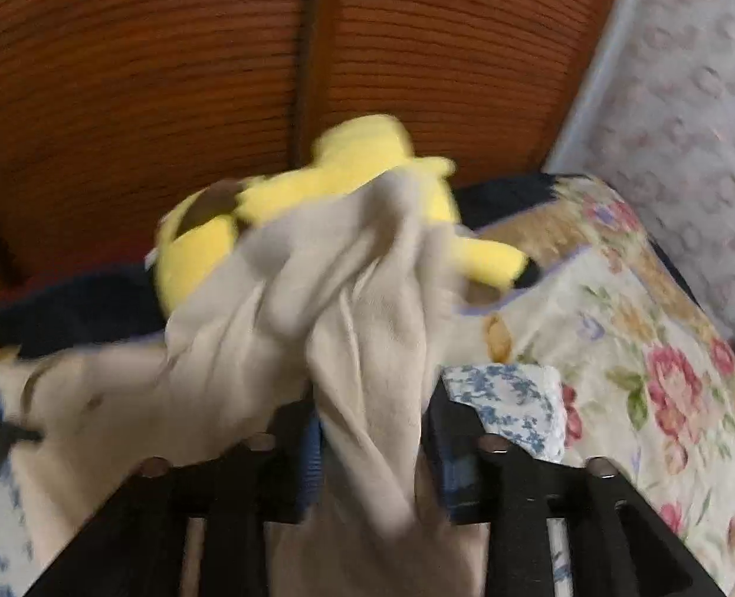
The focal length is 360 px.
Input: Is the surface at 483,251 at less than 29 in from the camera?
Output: Yes.
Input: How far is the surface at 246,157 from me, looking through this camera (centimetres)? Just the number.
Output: 60.6
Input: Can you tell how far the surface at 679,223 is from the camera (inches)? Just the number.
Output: 46.5
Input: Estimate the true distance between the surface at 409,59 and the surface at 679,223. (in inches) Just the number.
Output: 59.2
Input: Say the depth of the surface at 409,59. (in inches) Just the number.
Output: 21.1
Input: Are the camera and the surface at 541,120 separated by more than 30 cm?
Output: Yes.
